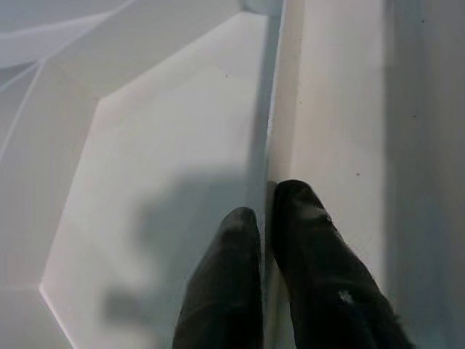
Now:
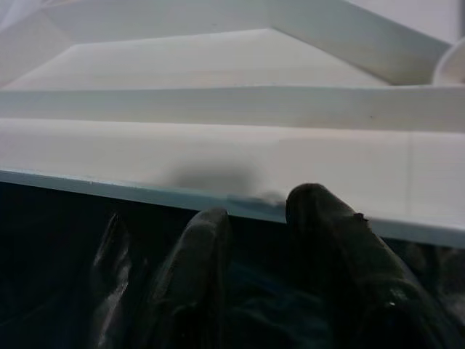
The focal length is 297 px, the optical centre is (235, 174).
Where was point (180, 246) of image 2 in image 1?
on the gripper
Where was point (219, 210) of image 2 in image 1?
on the gripper
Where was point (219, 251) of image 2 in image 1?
on the gripper
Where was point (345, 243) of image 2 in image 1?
on the gripper
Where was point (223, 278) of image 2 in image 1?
on the gripper
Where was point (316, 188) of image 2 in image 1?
on the gripper
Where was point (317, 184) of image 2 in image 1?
on the gripper
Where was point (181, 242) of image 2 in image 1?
on the gripper
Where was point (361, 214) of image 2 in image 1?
on the gripper
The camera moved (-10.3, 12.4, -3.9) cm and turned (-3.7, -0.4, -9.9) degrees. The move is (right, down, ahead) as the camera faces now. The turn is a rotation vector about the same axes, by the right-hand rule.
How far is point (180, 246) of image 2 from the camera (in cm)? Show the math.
Match in image 1: it moves with the camera, so can't triangulate
Estimated depth ~ 7.1 cm
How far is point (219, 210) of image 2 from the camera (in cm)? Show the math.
Match in image 1: it moves with the camera, so can't triangulate
Estimated depth ~ 9.3 cm
